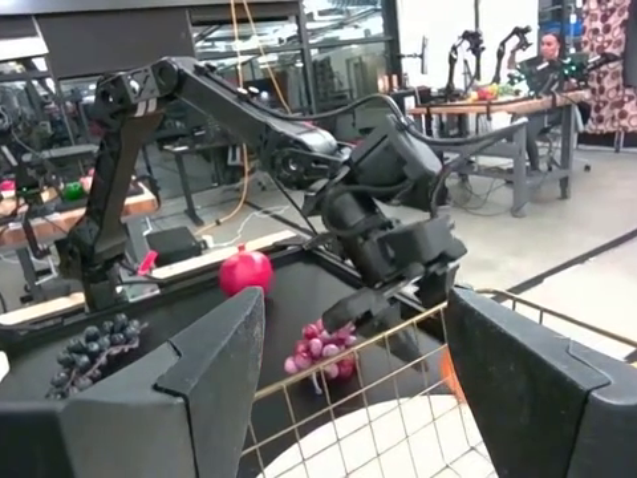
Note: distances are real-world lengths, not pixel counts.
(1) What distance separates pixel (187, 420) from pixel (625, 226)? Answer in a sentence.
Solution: A straight line from pixel (187, 420) to pixel (625, 226) would be 329.3 cm long.
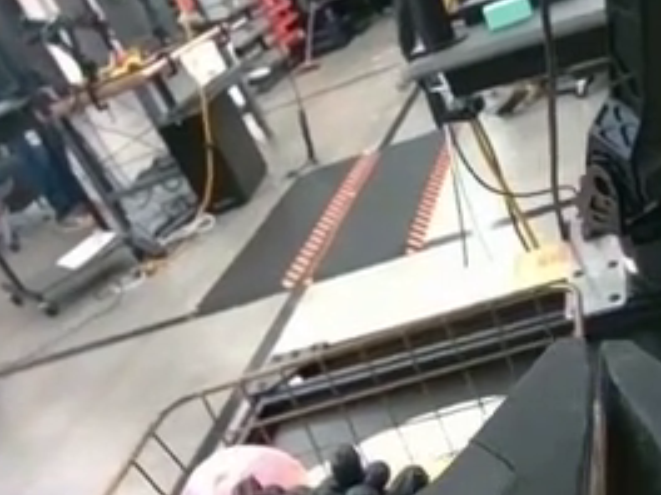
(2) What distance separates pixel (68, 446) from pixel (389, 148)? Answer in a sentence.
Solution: A straight line from pixel (68, 446) to pixel (389, 148) would be 207.4 cm long.
